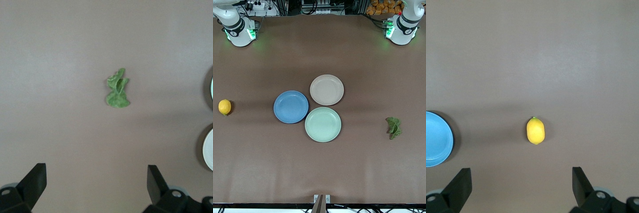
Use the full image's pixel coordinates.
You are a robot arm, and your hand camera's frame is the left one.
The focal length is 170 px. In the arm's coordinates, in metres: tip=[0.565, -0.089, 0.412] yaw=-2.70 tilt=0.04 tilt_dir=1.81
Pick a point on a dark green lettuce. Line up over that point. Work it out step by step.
Dark green lettuce: pixel (118, 90)
Where the gripper would land: (106, 110)
Error right in the picture ≈ 0.042 m
Error up in the picture ≈ 0.068 m
Picture right, in the arm's axes = (cos(yaw), sin(yaw)) = (cos(-2.70), sin(-2.70)) = (-0.904, -0.427)
Picture up, in the arm's axes = (-sin(yaw), cos(yaw)) = (0.427, -0.904)
Move = error right × picture right + error up × picture up = 0.042 × (-0.904, -0.427) + 0.068 × (0.427, -0.904) = (-0.009, -0.079) m
Target = tip + move = (0.565, -0.089) + (-0.009, -0.079) = (0.556, -0.168) m
Length of the move = √((-0.009)² + (-0.079)²) = 0.080 m
Lined up to begin with (within 0.02 m)? 0.080 ≥ 0.02, so no
